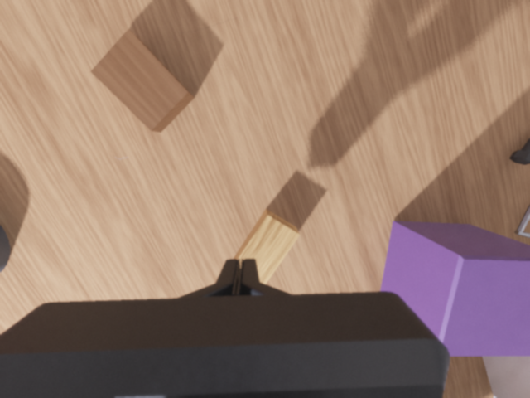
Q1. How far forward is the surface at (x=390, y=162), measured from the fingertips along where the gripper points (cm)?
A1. 4.0 cm.

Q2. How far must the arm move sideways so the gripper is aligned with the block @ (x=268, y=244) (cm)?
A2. 1.5 cm to the right.

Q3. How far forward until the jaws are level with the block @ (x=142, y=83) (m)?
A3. 0.022 m.

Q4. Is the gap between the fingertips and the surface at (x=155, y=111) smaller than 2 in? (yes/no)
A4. No.

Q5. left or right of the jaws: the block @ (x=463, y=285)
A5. Right.

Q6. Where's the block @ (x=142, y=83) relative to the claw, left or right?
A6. Left.

